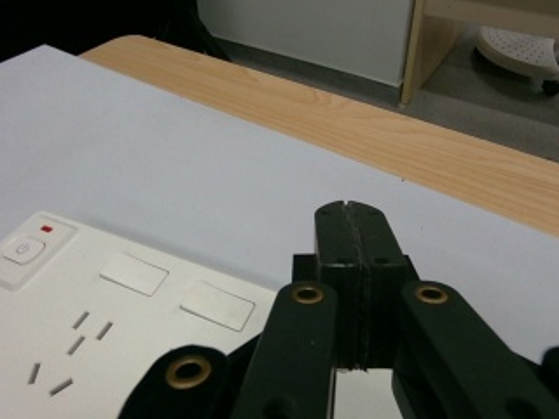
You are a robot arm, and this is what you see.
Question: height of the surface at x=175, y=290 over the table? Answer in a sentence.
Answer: Relative to the table, the height of the surface at x=175, y=290 is 2.6 cm.

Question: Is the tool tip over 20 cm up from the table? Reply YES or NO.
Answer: NO

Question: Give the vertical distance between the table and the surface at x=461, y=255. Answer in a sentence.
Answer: The surface at x=461, y=255 is 0.0 cm above the table.

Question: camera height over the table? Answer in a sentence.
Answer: The camera is 16.9 cm above the table.

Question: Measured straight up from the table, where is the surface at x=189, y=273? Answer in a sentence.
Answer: Measured up from the table, the surface at x=189, y=273 is at 2.6 cm.

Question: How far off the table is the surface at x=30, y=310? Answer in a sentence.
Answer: Relative to the table, the height of the surface at x=30, y=310 is 2.6 cm.

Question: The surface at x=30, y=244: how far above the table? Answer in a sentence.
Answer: The surface at x=30, y=244 is 2.8 cm above the table.

